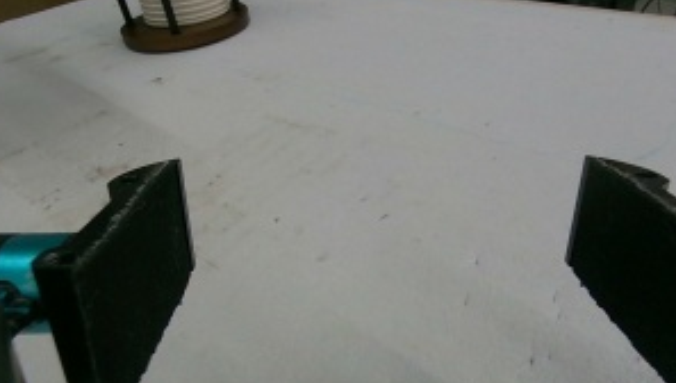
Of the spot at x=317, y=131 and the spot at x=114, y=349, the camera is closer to the spot at x=114, y=349.
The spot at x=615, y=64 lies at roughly 11 inches from the camera.
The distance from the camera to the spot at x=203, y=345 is 6 inches.
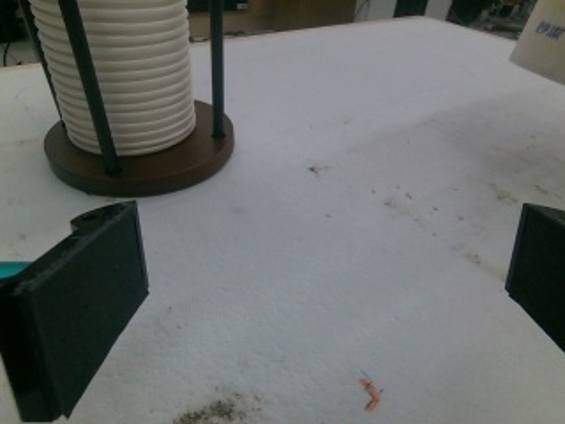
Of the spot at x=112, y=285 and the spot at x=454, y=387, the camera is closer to the spot at x=112, y=285.
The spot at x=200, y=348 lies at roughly 5 inches from the camera.
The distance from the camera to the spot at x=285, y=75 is 14 inches.
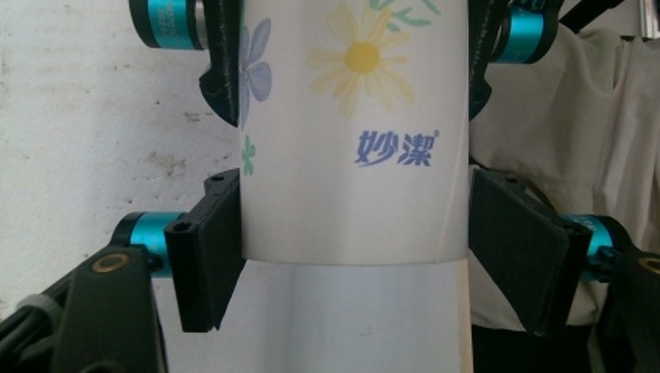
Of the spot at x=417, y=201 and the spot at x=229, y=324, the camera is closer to the spot at x=417, y=201.
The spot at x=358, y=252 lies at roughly 3 inches from the camera.
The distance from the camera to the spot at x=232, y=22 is 3 inches.
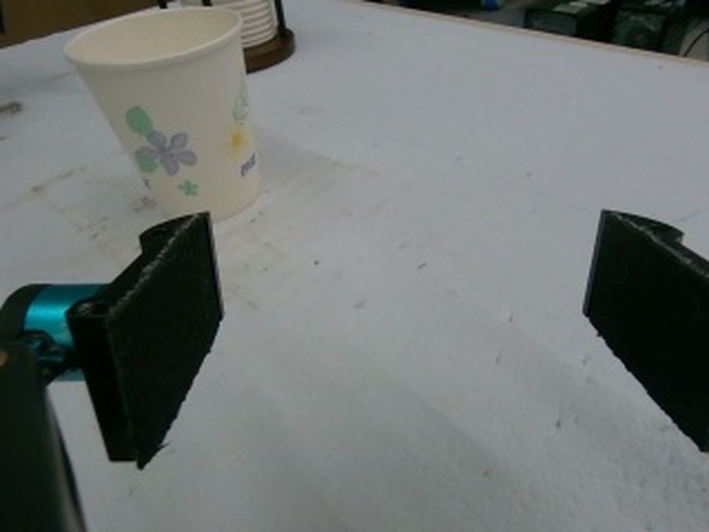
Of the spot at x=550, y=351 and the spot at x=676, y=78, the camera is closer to the spot at x=550, y=351.
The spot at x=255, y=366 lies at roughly 7 inches from the camera.
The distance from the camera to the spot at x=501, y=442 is 5 inches.
